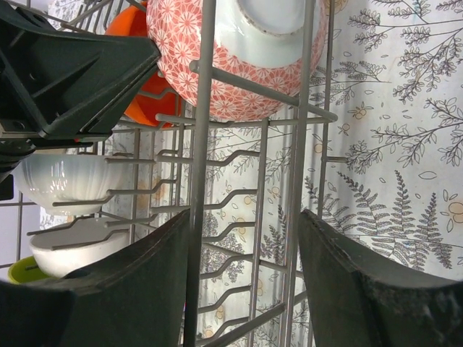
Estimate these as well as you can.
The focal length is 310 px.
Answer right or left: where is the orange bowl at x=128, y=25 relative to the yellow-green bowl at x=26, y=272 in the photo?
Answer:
Right
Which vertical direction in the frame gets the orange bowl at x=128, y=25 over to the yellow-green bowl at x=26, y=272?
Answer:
Down
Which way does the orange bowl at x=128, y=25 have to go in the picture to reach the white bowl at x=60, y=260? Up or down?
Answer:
Down
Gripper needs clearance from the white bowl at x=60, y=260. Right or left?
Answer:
Right
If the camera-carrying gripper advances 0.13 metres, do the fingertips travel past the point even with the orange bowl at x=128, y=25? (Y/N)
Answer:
N
